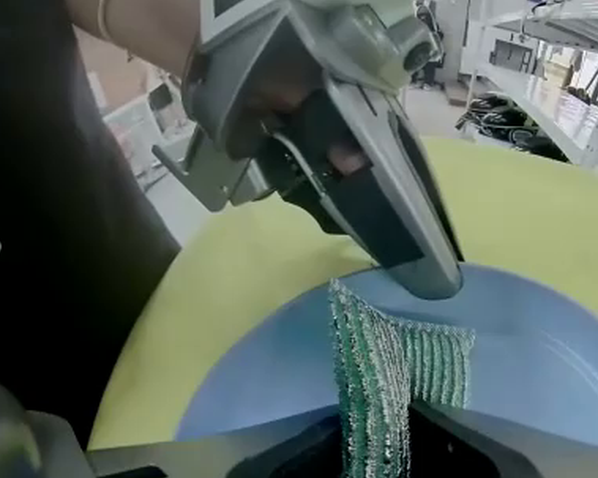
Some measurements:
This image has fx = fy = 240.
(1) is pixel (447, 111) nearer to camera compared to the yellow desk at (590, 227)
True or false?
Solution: false
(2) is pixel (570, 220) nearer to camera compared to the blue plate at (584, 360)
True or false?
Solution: false
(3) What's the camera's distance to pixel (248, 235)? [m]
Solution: approx. 0.239 meters
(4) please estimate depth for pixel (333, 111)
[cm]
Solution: approx. 8.1 centimeters
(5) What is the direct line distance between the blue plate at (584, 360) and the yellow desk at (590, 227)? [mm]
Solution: approx. 187 millimeters
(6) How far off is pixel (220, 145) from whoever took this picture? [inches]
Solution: approx. 3.9 inches
